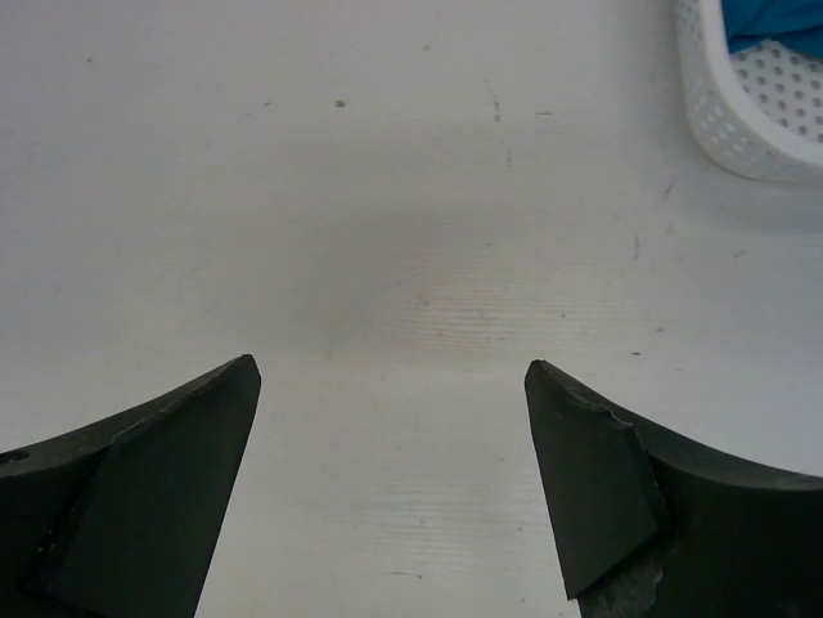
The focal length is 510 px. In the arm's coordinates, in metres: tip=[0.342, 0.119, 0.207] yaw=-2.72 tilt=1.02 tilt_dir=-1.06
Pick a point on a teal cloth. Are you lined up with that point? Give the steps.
Teal cloth: at (792, 22)
Spot straight below the gripper: (440, 379)
Gap right in the image ≈ 0.220 m
Gap up in the image ≈ 0.219 m
Image right, in the arm's axes = (cos(yaw), sin(yaw)) = (cos(-2.72), sin(-2.72)) = (-0.912, -0.409)
Image up, in the arm's axes = (-sin(yaw), cos(yaw)) = (0.409, -0.912)
Move = gap right × image right + gap up × image up = 0.220 × (-0.912, -0.409) + 0.219 × (0.409, -0.912) = (-0.111, -0.290) m
New position = tip + move = (0.342, 0.119) + (-0.111, -0.290) = (0.231, -0.171) m
Length of the move = √((-0.111)² + (-0.290)²) = 0.311 m
Lined up (within 0.02 m)? 0.311 ≥ 0.02, so no
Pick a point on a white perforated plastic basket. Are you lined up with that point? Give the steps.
White perforated plastic basket: at (747, 116)
Spot straight below the gripper: (440, 379)
Gap right in the image ≈ 0.160 m
Gap up in the image ≈ 0.129 m
Image right, in the arm's axes = (cos(yaw), sin(yaw)) = (cos(-2.72), sin(-2.72)) = (-0.912, -0.409)
Image up, in the arm's axes = (-sin(yaw), cos(yaw)) = (0.409, -0.912)
Move = gap right × image right + gap up × image up = 0.160 × (-0.912, -0.409) + 0.129 × (0.409, -0.912) = (-0.093, -0.183) m
New position = tip + move = (0.342, 0.119) + (-0.093, -0.183) = (0.249, -0.064) m
Length of the move = √((-0.093)² + (-0.183)²) = 0.205 m
Lined up (within 0.02 m)? 0.205 ≥ 0.02, so no
